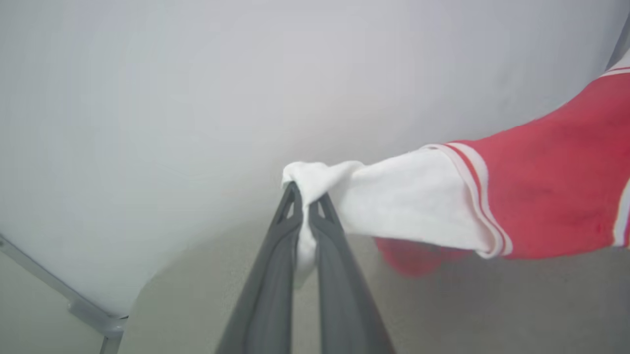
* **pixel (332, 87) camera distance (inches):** 23
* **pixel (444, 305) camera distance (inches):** 14
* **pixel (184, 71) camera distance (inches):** 20
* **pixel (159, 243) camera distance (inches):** 27
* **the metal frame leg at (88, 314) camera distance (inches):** 28
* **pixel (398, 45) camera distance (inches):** 23
